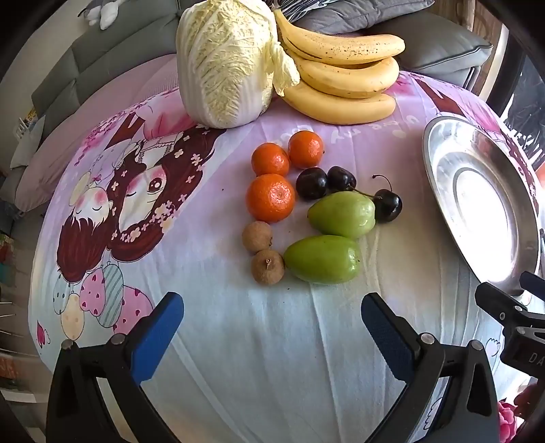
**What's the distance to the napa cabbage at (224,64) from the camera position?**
The z-distance from the camera to the napa cabbage at (224,64) is 13.7 centimetres.

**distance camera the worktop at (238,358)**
The estimated depth of the worktop at (238,358) from the camera is 14.1 centimetres.

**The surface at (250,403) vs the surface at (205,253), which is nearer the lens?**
Looking at the surface at (250,403) and the surface at (205,253), the camera sits closer to the surface at (250,403).

